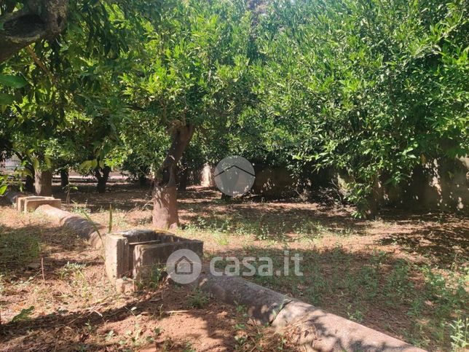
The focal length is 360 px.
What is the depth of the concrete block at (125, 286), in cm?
411.3
